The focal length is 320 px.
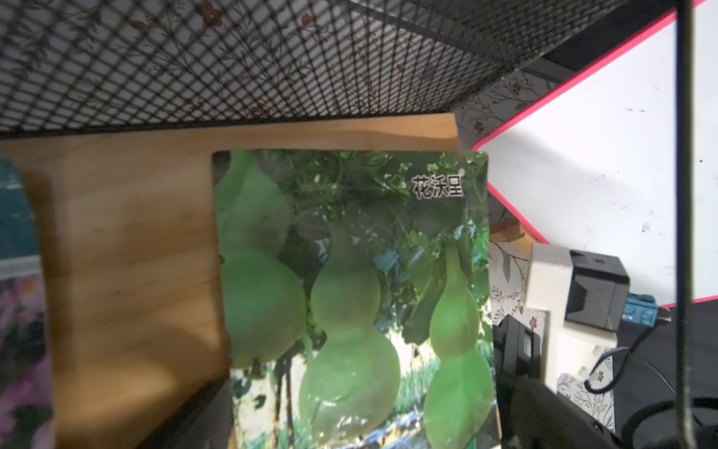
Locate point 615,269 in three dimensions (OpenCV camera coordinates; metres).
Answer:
(0.139, 0.022, 0.172)

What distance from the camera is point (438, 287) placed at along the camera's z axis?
128mm

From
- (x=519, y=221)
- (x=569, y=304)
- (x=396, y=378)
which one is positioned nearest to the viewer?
(x=396, y=378)

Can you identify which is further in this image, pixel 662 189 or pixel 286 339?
pixel 662 189

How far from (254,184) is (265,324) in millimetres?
42

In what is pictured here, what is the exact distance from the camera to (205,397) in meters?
0.089

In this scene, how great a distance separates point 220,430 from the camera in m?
0.095

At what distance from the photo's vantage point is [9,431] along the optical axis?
73mm

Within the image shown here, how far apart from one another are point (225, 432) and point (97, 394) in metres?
0.034

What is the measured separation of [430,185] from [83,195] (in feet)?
0.352

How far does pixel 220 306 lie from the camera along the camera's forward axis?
0.101 meters

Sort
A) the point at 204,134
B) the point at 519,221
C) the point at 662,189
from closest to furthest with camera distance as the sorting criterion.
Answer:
the point at 204,134, the point at 662,189, the point at 519,221

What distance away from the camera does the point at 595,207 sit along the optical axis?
313 millimetres

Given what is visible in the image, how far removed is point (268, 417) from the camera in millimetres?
104

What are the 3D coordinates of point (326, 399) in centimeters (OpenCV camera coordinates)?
(-1.1, 5.5, 11.1)

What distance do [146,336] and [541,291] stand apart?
18.2 centimetres

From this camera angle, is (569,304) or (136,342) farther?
(569,304)

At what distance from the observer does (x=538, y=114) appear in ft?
0.847

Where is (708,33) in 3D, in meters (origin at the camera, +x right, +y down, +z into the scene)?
(0.220, -0.113, 0.194)

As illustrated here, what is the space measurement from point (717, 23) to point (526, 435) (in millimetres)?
264

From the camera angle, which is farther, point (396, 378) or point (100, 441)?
point (396, 378)

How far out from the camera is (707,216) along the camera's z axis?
29.1cm

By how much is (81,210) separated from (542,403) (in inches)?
4.97
